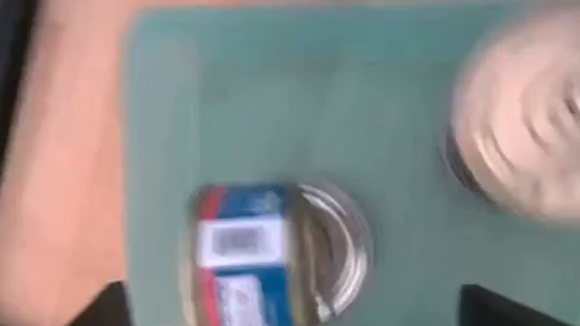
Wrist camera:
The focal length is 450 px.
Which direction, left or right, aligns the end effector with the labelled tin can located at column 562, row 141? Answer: right
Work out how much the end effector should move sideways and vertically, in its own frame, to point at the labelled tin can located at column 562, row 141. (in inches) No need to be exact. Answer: right: 4, then up: 1
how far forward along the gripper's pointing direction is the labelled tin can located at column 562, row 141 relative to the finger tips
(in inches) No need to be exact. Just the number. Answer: 4
